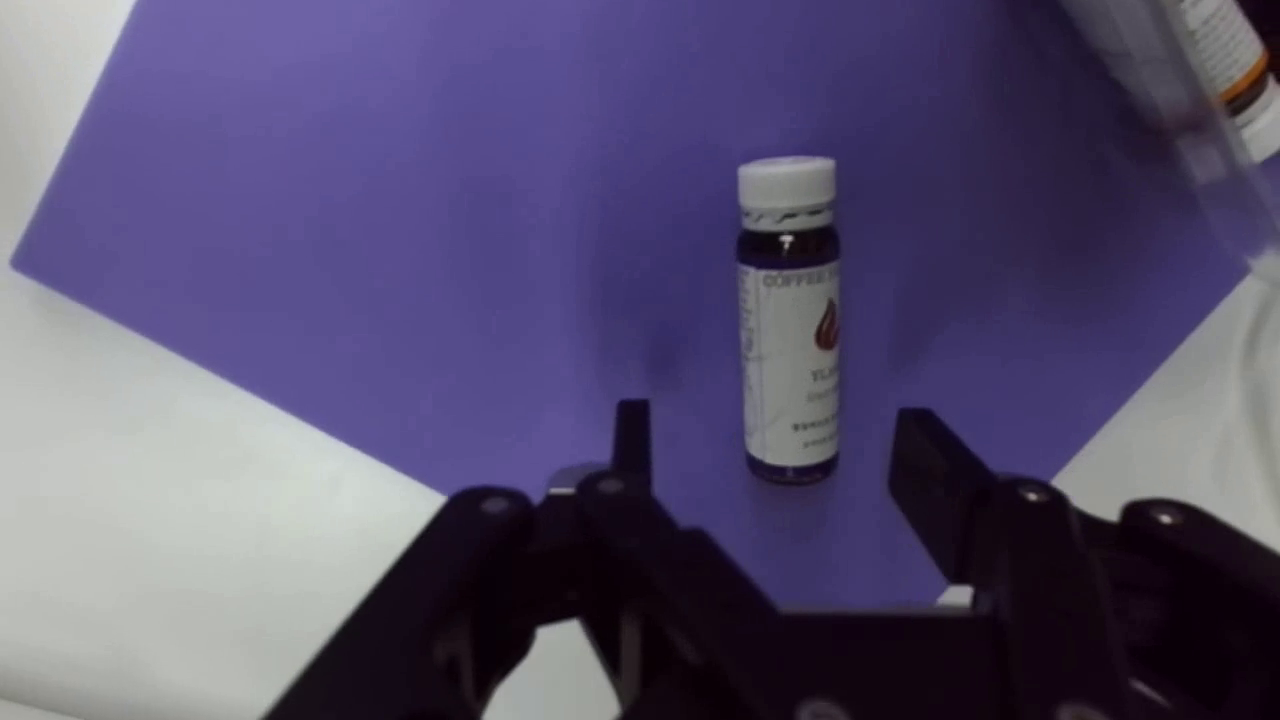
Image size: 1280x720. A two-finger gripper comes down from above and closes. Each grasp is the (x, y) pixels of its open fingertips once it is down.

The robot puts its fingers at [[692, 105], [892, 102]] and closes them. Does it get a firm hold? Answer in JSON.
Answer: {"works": false, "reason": "misses"}

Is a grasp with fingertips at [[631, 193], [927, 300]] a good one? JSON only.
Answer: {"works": true}

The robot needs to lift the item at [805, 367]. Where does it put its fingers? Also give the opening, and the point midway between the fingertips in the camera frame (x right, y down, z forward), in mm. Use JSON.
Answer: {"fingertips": [[693, 336], [869, 314]], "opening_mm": 46, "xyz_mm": [36, -10, 188]}

